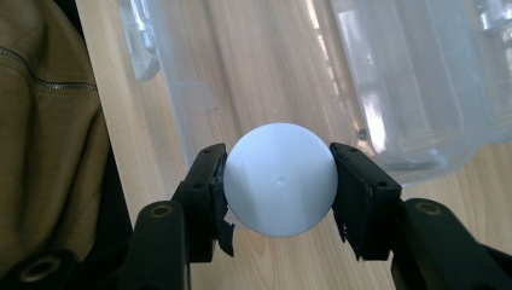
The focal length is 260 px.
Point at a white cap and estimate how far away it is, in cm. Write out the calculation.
Pixel: (279, 170)
Opposite edges: (224, 180), (337, 180)
Size in the image = 337 − 224 = 113 px
Physical size ≈ 3.9 cm
Depth = focal length × physical size / size in the image = 260 × 3.9 / 113 = 9.0 cm
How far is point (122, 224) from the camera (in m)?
0.32
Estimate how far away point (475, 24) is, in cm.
27.2
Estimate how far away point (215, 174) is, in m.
0.08
